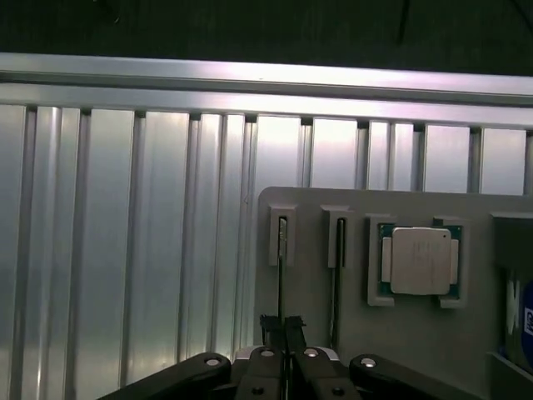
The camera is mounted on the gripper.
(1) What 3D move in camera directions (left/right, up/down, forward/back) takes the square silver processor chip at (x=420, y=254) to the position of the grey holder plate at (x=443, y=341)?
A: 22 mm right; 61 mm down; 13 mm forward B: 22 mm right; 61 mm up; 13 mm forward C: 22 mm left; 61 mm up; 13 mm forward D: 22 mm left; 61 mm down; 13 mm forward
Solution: A
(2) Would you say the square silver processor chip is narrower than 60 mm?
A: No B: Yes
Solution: B
